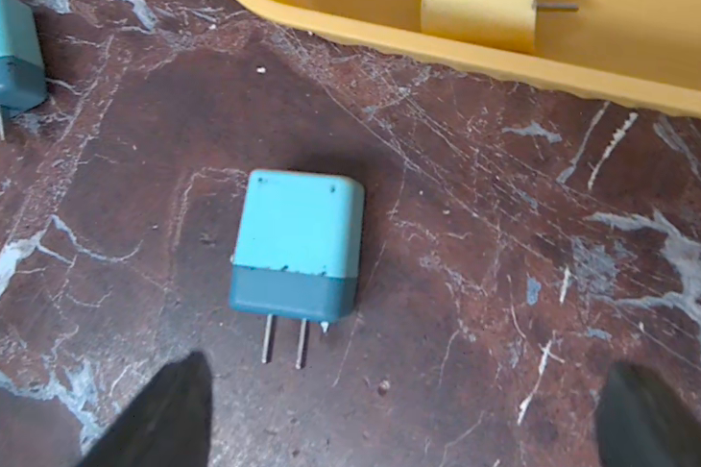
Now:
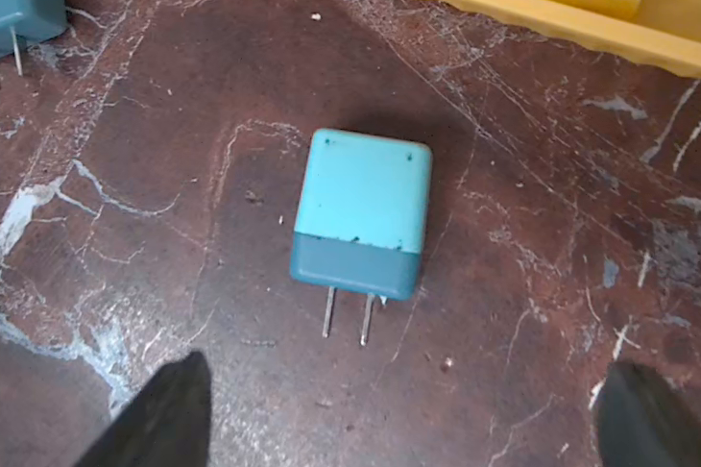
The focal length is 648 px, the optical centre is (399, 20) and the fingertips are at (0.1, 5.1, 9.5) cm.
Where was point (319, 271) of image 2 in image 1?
[253, 299]
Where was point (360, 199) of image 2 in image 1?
[289, 231]
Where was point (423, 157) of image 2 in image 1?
[348, 189]
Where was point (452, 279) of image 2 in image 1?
[387, 305]
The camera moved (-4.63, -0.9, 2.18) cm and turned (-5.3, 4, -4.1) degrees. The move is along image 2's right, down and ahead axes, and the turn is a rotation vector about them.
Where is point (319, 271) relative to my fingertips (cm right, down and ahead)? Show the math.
Match in image 1: (253, 299)
Lens distortion: small
With the camera's turn undone = (253, 299) rotated by (5.3, -4, 4.1) degrees = (193, 223)
Parallax in x = 193 − 319 = -126 px
Pixels from centre = 193 − 399 = -206 px
Depth = (focal length × move right − pixels from centre × move ahead) ÷ parallax = (648 × (-4.63) − (-206) × 2.18) ÷ (-126) = (-3000.24 − (-449.08)) ÷ (-126) = -2551.16 ÷ (-126) = 20.2 cm
Right of the camera ≈ -2.5 cm
Down from the camera ≈ 7.3 cm
Offset = (right, down, depth) − fingertips = (-2.5, 7.3, 20.2) − (0.1, 5.1, 9.5) = (-2.6, 2.2, 10.7) cm
Would closing now pinch that exact spot? no
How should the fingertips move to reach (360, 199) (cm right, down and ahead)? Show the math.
Match in image 1: (289, 231)
Lens distortion: small
With the camera's turn undone = (289, 231) rotated by (5.3, -4, 4.1) degrees = (233, 159)
Parallax in x = 233 − 360 = -127 px
Pixels from centre = 233 − 399 = -166 px
Depth = (focal length × move right − pixels from centre × move ahead) ÷ parallax = (648 × (-4.63) − (-166) × 2.18) ÷ (-127) = (-3000.24 − (-361.88)) ÷ (-127) = -2638.36 ÷ (-127) = 20.8 cm
Right of the camera ≈ -1.3 cm
Down from the camera ≈ 5.4 cm
Offset = (right, down, depth) − fingertips = (-1.3, 5.4, 20.8) − (0.1, 5.1, 9.5) = (-1.4, 0.3, 11.3) cm
Would closing now pinch that exact spot? no
